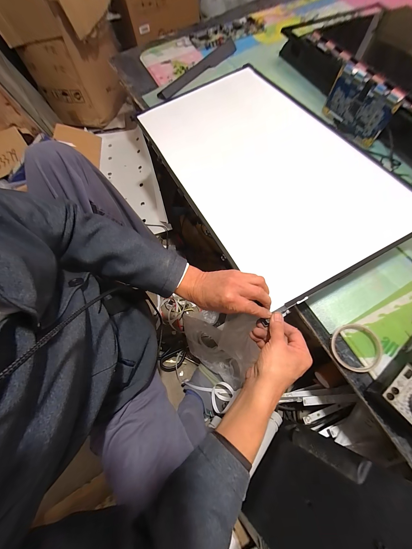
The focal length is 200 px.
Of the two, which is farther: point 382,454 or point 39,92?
point 39,92

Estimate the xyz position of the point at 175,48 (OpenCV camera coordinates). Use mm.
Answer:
(-117, -868, 838)

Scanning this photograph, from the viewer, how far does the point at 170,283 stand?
0.344 meters

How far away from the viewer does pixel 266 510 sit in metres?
0.349

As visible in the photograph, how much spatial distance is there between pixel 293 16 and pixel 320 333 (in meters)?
1.293

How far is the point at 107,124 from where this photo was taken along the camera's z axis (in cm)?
109.8

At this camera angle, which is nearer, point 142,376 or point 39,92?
point 142,376

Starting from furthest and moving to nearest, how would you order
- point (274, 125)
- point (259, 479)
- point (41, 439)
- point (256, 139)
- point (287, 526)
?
point (256, 139), point (274, 125), point (259, 479), point (287, 526), point (41, 439)

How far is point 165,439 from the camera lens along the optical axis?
35.7 centimetres

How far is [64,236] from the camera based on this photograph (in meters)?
0.304

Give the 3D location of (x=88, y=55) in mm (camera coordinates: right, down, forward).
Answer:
(-470, -866, 869)

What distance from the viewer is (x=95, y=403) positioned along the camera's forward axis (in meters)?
0.270

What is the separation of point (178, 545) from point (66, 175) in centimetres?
55.4

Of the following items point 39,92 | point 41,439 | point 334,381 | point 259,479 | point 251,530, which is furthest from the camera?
point 39,92

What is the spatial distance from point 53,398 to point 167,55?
3.762ft

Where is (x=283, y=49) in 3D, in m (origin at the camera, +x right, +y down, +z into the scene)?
(0.286, -0.823, 0.789)

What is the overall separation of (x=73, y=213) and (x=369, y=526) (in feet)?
2.093

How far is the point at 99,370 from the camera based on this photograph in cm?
28.9

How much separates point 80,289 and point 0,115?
2.313 feet

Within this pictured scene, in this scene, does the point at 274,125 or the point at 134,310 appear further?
the point at 274,125

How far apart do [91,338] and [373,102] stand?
32.35 inches

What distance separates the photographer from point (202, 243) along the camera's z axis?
73.5 cm

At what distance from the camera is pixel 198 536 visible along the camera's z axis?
197 millimetres
